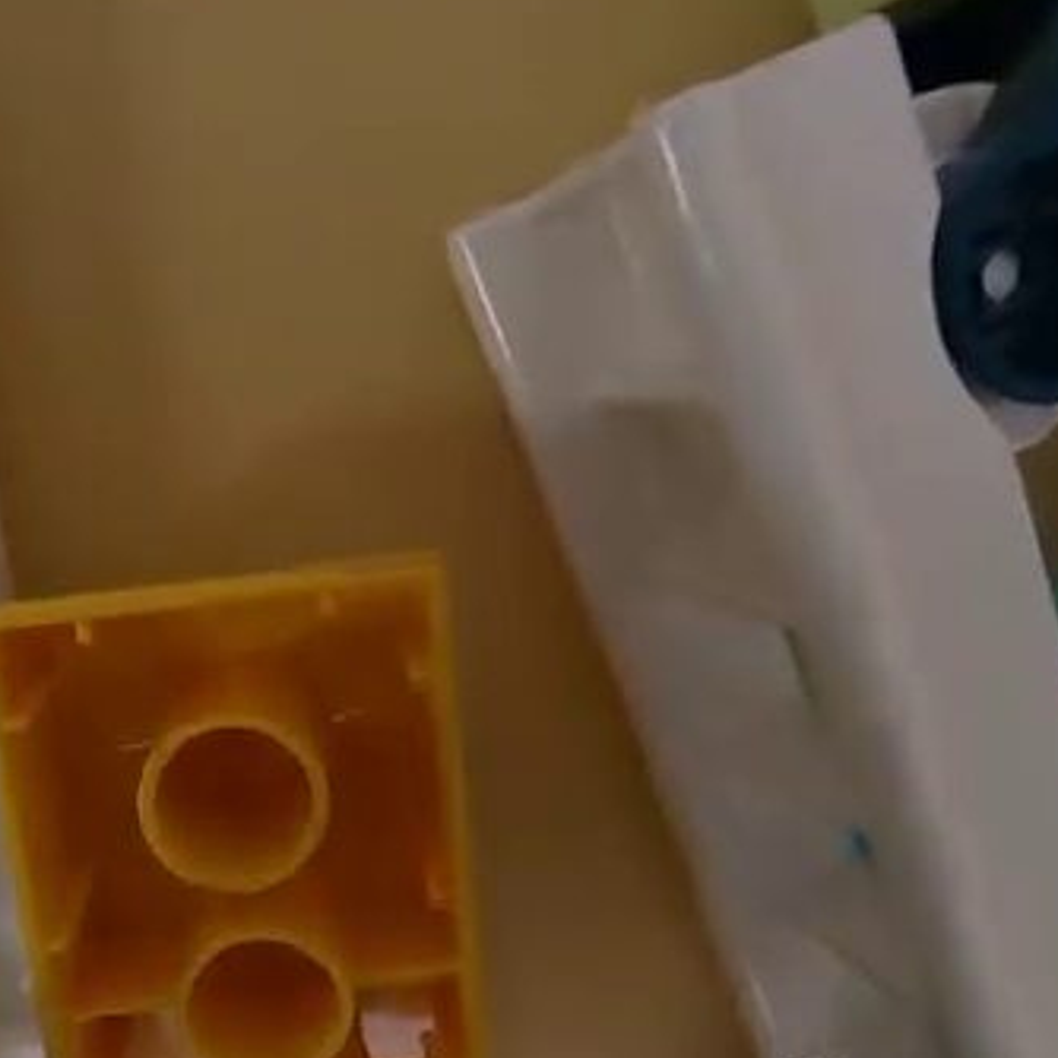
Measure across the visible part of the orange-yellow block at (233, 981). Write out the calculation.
Physical size ≈ 3.2 cm
Edge pixels: (40, 1005), (477, 951)
Apparent size = √((477 - 40)² + (1005 - 951)²) = 440 px
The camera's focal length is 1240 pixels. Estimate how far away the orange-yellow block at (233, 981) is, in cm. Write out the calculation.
Distance from the camera = focal length × physical size / apparent size = 1240 × 3.2 / 440 = 9.0 cm
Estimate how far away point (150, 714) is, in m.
0.09
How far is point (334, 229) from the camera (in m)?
0.10
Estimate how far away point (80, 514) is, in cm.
10.3
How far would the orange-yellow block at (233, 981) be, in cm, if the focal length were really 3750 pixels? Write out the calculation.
Distance from the camera = focal length × physical size / apparent size = 3750 × 3.2 / 440 = 27.3 cm
